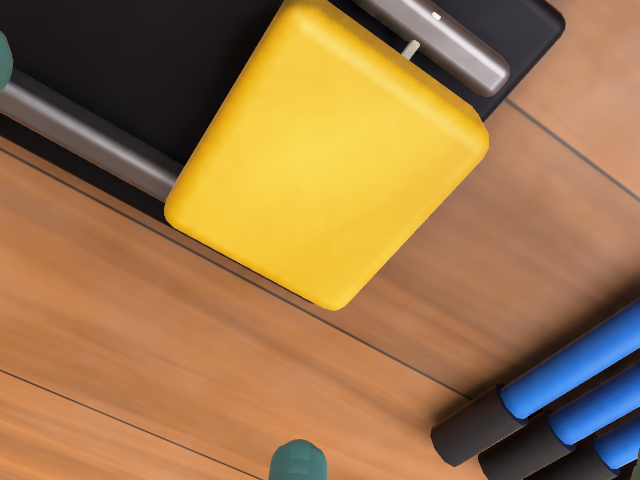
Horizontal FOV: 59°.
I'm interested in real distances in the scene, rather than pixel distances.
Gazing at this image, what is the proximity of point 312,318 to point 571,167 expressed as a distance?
4.81 inches

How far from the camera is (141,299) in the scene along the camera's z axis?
249 millimetres

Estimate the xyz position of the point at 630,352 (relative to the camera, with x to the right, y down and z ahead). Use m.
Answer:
(0.128, 0.046, 0.232)

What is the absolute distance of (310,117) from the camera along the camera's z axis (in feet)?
0.467

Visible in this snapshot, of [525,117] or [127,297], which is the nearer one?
[525,117]

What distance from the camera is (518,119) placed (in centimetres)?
19.7

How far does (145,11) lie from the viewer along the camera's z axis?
6.76 inches

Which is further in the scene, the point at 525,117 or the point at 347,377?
the point at 347,377

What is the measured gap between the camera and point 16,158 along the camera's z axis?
0.697 feet

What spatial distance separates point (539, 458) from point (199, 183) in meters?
0.213

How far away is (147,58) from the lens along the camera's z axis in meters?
0.180

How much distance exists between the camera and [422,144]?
14.5cm

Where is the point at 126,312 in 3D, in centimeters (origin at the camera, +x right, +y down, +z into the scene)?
(-8.7, 3.3, 25.4)

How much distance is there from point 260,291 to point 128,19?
0.119 meters

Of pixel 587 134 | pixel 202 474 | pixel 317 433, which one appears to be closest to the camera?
pixel 587 134

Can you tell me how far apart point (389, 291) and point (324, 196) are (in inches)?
3.83

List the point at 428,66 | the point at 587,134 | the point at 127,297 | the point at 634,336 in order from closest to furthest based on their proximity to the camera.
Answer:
the point at 428,66
the point at 587,134
the point at 634,336
the point at 127,297

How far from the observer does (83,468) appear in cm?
32.1

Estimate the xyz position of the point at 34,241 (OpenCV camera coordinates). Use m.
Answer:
(-0.118, 0.001, 0.233)

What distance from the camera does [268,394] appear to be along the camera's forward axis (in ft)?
0.920

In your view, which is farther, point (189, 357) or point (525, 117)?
point (189, 357)

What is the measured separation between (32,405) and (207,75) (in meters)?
0.209

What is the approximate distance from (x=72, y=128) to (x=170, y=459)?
0.207m
